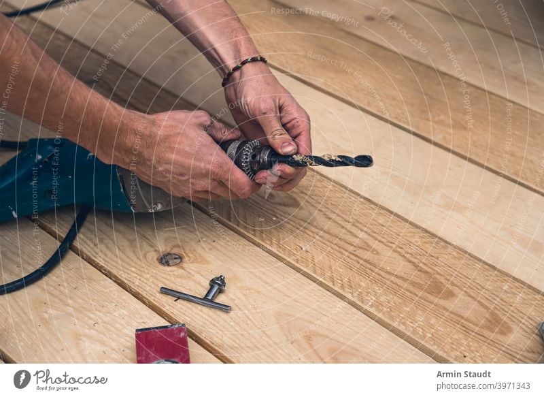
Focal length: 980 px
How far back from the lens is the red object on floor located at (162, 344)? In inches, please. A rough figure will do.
42 inches

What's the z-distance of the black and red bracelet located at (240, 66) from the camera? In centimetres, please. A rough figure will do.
129 centimetres

